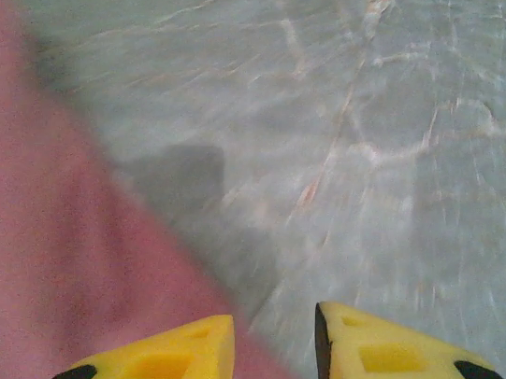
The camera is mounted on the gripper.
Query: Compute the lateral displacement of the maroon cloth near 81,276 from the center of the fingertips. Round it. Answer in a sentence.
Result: Centering the tool tip on the maroon cloth near 81,276 calls for a sideways translation of 6 cm left.
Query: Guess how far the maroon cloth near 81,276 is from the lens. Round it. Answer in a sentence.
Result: The maroon cloth near 81,276 appears at a camera distance of 12 cm.
